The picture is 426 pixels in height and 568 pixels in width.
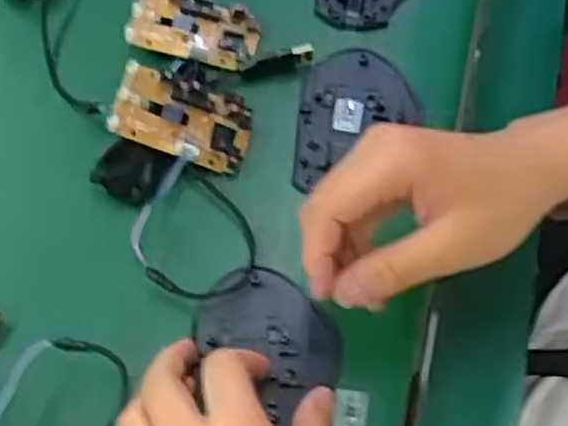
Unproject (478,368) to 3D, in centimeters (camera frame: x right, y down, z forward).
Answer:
(10.8, 8.6, 42.7)

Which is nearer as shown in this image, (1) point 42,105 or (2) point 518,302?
(2) point 518,302

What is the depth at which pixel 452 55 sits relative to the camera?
1.708 feet

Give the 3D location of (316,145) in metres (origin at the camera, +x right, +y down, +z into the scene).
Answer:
(0.020, -0.040, 0.474)

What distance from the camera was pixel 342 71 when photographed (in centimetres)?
50.6

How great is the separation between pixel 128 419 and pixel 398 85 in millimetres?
266

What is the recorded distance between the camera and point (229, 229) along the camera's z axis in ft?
1.525

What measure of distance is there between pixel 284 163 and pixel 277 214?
1.36 inches

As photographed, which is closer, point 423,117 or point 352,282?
point 352,282

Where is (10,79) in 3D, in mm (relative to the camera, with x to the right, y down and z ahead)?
(-167, -81, 499)

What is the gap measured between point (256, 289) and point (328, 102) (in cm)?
13.3

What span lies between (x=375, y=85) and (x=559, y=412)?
24.0cm

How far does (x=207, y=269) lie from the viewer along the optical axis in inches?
18.26

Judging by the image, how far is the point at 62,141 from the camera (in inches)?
18.87

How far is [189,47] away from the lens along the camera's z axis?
50.2 cm

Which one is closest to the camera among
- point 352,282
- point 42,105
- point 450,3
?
point 352,282

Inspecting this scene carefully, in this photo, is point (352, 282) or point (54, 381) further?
point (54, 381)

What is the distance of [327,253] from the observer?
1.159 feet

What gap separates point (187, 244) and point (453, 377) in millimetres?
169

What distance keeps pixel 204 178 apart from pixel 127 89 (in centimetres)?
6.6

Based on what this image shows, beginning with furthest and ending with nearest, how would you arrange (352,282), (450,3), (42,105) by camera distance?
(450,3) → (42,105) → (352,282)

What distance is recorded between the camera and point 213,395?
1.152ft

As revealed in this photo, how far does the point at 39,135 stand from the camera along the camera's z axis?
1.574 feet
